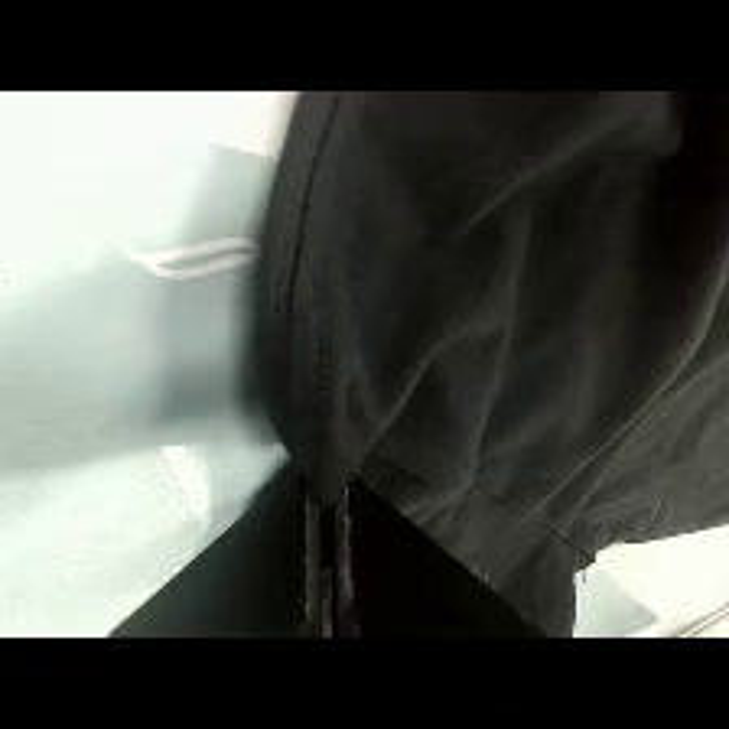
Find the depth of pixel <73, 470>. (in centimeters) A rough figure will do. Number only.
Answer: 15
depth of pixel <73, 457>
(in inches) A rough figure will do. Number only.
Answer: 6
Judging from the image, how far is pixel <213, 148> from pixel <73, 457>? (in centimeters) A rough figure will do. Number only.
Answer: 6
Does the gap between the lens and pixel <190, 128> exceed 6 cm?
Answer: yes
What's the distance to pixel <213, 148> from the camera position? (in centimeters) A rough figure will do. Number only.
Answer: 13
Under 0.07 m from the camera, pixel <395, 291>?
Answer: no
